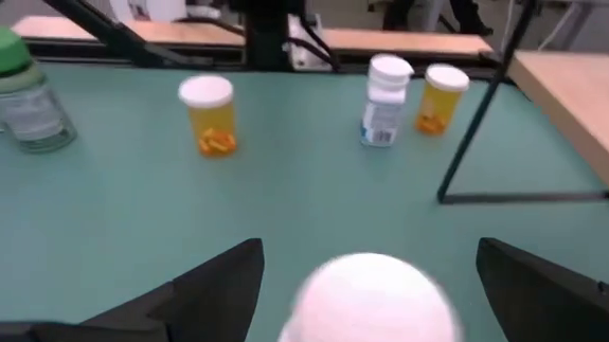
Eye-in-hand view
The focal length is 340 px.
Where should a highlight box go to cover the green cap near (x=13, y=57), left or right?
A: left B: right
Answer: A: left
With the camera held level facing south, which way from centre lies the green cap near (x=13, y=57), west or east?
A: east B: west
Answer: A: east
